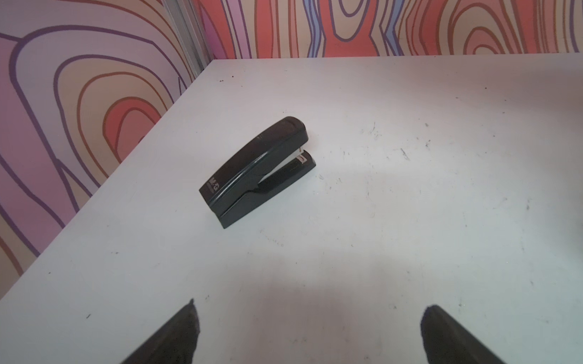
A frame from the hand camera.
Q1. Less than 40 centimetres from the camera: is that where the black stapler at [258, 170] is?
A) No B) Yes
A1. B) Yes

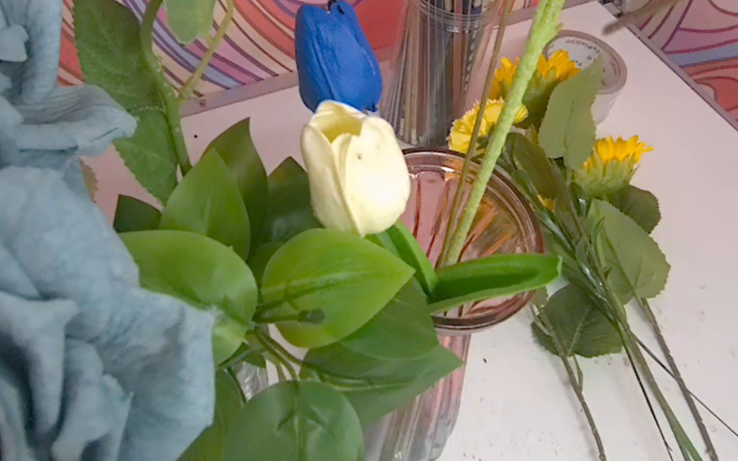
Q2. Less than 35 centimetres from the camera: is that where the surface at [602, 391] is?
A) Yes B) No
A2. B) No

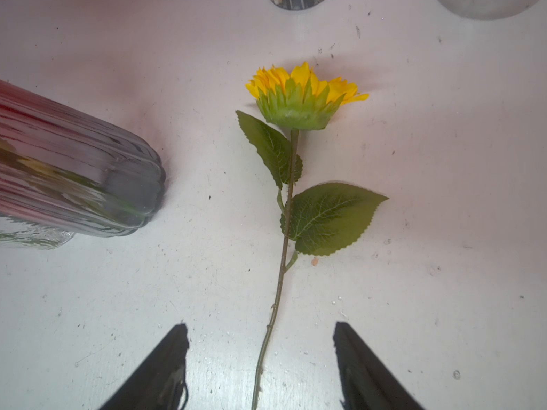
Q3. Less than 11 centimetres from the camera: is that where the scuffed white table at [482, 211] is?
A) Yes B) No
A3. B) No

